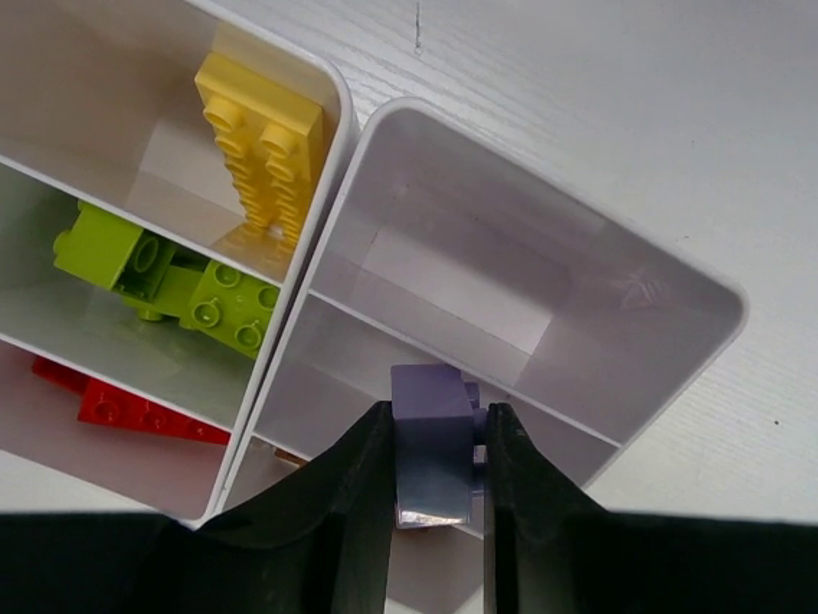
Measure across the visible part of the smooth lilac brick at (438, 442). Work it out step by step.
Real size ~ 4.2 cm
Edges: (436, 365), (442, 525)
Size in the image = sqrt((442 - 436)**2 + (525 - 365)**2) = 160 px
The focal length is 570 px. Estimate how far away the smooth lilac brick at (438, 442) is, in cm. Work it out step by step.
Depth = focal length * real size / size in the image = 570 * 4.2 / 160 = 15.0 cm
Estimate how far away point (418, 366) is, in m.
0.159
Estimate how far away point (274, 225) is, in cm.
23.0
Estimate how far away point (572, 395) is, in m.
0.194
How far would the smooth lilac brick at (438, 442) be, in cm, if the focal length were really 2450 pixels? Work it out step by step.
Depth = focal length * real size / size in the image = 2450 * 4.2 / 160 = 64.3 cm
